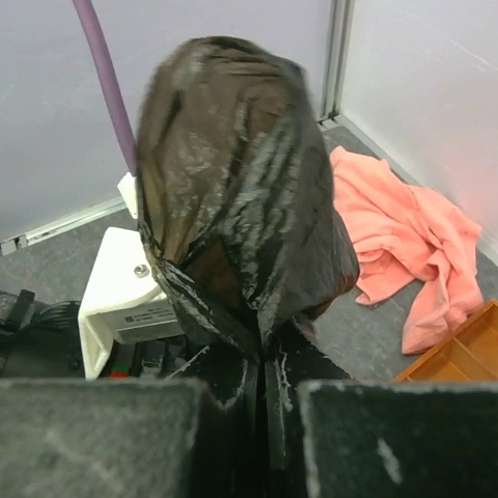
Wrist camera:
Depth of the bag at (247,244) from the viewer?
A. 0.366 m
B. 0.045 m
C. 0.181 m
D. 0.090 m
D
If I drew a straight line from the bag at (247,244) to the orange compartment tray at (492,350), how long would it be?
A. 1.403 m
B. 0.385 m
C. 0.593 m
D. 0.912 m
C
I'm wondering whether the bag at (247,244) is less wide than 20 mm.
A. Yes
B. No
B
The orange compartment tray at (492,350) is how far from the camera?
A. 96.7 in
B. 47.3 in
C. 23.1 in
C
